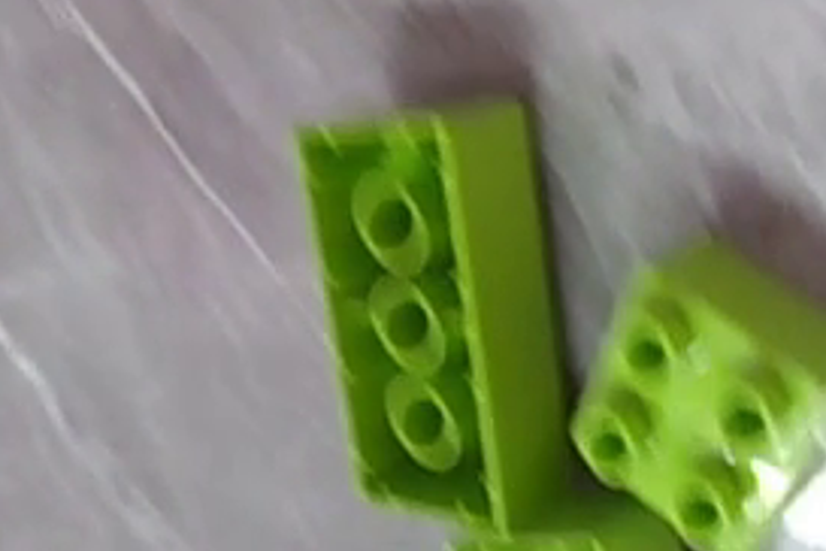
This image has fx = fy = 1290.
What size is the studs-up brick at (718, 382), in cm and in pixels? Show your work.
Physical size ≈ 3.5 cm
Edges: (645, 500), (780, 284)
Size in the image = √((780 − 645)² + (500 − 284)²) = 255 px
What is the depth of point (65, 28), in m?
0.27
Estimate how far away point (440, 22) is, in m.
0.20
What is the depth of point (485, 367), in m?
0.19
